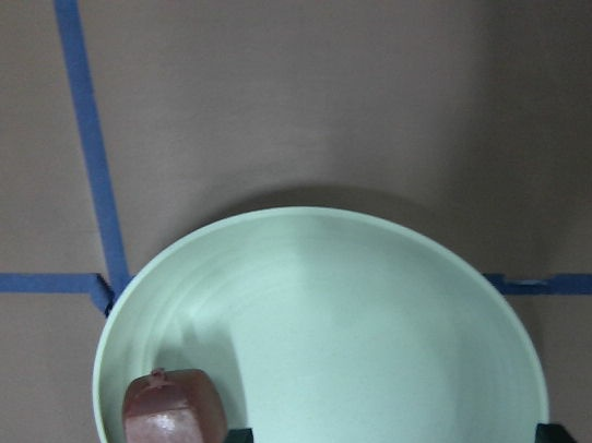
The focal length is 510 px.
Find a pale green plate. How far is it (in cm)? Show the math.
Location: (379, 371)
Endpoints: (95, 365), (539, 365)
Apparent size = 539 − 95 = 444 px
Physical size ≈ 18.7 cm
Distance = focal length × physical size / apparent size = 510 × 18.7 / 444 = 21.5 cm
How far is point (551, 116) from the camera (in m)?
0.203
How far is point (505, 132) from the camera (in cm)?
20.6
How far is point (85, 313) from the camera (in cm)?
24.2
